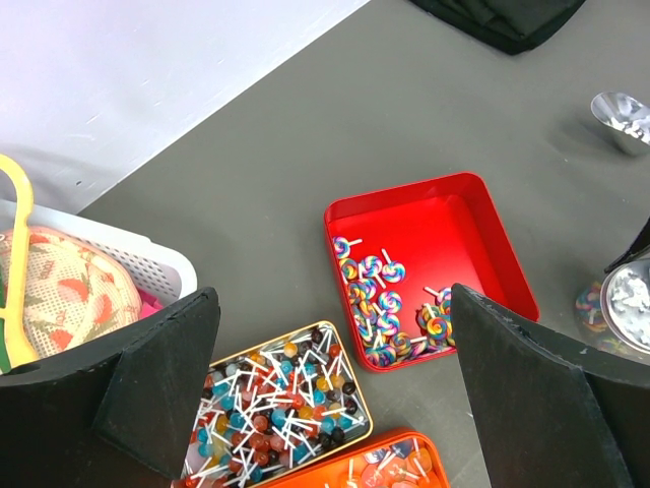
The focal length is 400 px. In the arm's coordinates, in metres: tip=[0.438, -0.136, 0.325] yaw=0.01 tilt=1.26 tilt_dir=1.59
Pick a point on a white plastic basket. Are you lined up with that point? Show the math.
White plastic basket: pixel (160, 271)
Going straight down, the gripper lands at: (344, 367)
Error right in the picture ≈ -0.177 m
Error up in the picture ≈ 0.083 m
Picture right, in the arm's axes = (cos(yaw), sin(yaw)) = (cos(0.01), sin(0.01)) = (1.000, 0.010)
Picture up, in the arm's axes = (-sin(yaw), cos(yaw)) = (-0.010, 1.000)
Move = error right × picture right + error up × picture up = -0.177 × (1.000, 0.010) + 0.083 × (-0.010, 1.000) = (-0.178, 0.081) m
New position = tip + move = (0.438, -0.136) + (-0.178, 0.081) = (0.260, -0.055) m
Distance to move = √((-0.178)² + 0.081²) = 0.196 m
Lined up (within 0.02 m)? 0.196 ≥ 0.02, so no
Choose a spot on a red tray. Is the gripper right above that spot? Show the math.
Red tray: pixel (439, 226)
Going straight down, the gripper lands at: (344, 367)
Error right in the picture ≈ 0.116 m
Error up in the picture ≈ 0.165 m
Picture right, in the arm's axes = (cos(yaw), sin(yaw)) = (cos(0.01), sin(0.01)) = (1.000, 0.010)
Picture up, in the arm's axes = (-sin(yaw), cos(yaw)) = (-0.010, 1.000)
Move = error right × picture right + error up × picture up = 0.116 × (1.000, 0.010) + 0.165 × (-0.010, 1.000) = (0.114, 0.166) m
New position = tip + move = (0.438, -0.136) + (0.114, 0.166) = (0.552, 0.030) m
Distance to move = √(0.114² + 0.166²) = 0.201 m
Lined up (within 0.02 m)? 0.201 ≥ 0.02, so no
